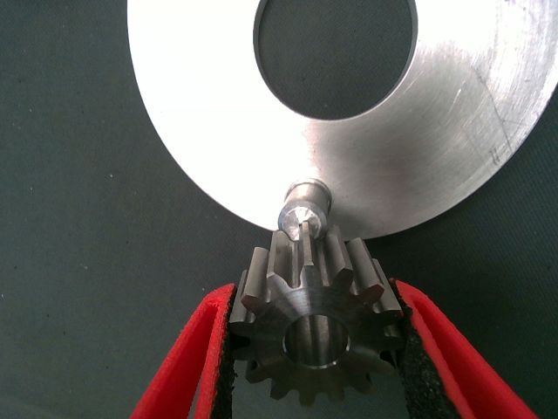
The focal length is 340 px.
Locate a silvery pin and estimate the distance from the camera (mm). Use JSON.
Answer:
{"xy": [302, 209], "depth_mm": 95}

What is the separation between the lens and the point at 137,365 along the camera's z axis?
0.529 ft

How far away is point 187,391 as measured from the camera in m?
0.071

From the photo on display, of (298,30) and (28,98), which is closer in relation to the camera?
(298,30)

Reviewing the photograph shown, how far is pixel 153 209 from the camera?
0.136m

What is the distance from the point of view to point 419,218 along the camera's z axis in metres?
0.117

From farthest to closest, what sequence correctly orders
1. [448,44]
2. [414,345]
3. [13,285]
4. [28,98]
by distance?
[13,285], [28,98], [448,44], [414,345]

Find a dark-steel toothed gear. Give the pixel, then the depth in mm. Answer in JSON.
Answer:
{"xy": [315, 330], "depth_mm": 82}

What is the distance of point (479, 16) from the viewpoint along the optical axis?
3.82 inches

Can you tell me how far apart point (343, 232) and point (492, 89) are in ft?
0.213

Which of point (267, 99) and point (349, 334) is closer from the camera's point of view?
point (349, 334)

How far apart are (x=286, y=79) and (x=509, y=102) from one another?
0.071m

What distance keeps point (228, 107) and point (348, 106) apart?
0.041 metres

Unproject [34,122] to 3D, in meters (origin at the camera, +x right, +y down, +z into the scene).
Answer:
(-0.099, -0.037, 0.133)

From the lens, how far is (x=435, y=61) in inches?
4.02

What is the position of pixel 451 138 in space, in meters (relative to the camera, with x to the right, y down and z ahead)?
(0.055, -0.025, 0.108)

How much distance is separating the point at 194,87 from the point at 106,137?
0.145ft

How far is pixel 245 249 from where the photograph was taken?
135mm

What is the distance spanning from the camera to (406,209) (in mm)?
117
